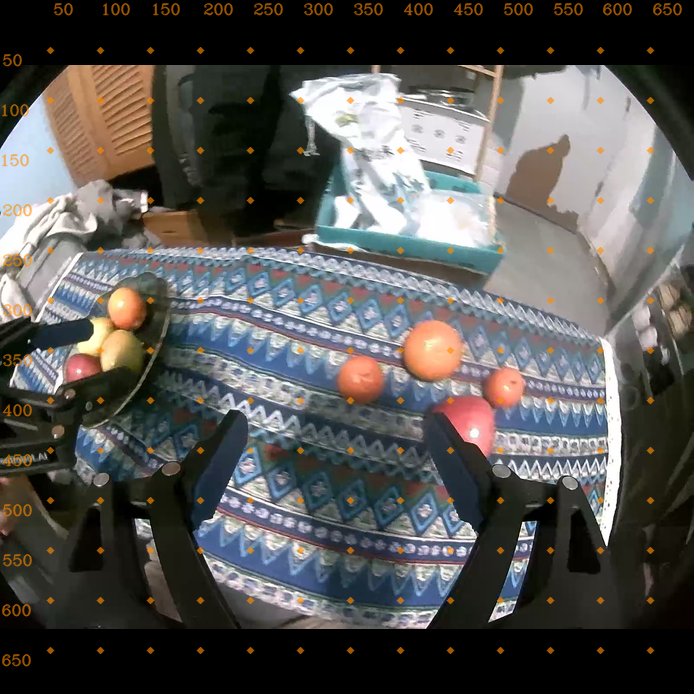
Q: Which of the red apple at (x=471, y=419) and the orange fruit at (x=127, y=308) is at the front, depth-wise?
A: The red apple, by the look of it.
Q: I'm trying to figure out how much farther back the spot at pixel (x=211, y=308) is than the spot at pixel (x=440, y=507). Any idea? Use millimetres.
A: Around 92 mm, I think.
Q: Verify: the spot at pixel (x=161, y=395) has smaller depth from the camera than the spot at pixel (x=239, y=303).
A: yes
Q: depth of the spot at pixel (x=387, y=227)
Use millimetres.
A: That's 459 mm.
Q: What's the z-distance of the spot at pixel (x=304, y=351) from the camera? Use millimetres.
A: Estimated at 299 mm.
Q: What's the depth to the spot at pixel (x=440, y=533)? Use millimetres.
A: Depth: 201 mm.
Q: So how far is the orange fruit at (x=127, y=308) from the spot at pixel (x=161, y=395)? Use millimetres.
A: Just about 145 mm.
